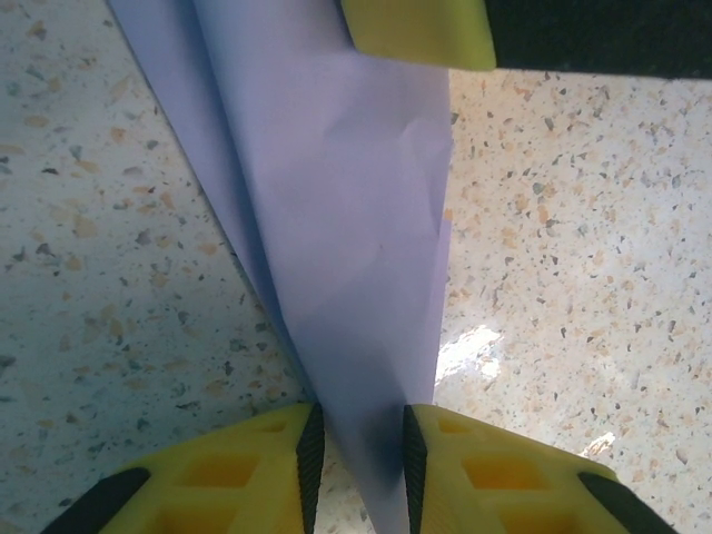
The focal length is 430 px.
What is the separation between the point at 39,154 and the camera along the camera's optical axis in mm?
76

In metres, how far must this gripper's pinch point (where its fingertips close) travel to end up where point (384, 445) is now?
0.01

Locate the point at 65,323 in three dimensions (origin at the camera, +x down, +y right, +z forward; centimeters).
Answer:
(1.1, -5.4, 7.9)

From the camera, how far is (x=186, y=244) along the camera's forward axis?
0.08 m

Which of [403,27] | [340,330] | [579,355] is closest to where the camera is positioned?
[403,27]

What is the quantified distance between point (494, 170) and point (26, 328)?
0.10 meters

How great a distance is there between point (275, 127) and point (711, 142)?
0.12 metres

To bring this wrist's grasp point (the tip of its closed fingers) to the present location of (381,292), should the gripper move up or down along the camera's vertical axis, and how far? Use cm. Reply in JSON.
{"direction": "up", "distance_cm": 2.9}

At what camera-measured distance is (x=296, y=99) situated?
3.38 inches

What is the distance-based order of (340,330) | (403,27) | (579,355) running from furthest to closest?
(579,355)
(340,330)
(403,27)

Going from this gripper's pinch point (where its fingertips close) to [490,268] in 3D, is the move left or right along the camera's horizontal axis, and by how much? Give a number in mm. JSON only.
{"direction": "right", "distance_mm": 31}

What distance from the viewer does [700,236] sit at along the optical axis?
0.402 feet

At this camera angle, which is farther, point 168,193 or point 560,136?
point 560,136

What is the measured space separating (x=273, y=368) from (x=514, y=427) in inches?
2.51

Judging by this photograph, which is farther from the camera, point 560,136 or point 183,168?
point 560,136

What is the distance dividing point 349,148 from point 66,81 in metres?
0.05

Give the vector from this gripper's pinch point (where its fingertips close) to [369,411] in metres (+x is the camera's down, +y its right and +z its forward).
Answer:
(-0.002, 0.002, 0.004)

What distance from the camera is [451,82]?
0.10 metres

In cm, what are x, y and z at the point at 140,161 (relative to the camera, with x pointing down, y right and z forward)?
(-2.0, -4.0, 8.1)

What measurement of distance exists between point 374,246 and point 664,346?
9.3cm

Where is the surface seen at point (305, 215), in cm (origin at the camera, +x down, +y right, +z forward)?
(-1.0, -1.0, 8.9)

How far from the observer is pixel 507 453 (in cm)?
6.8

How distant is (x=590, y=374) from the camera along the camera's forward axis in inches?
4.53

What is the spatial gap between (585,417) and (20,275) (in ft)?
0.44

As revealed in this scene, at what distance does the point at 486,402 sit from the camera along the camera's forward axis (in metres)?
0.11

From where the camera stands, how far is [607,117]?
0.362ft
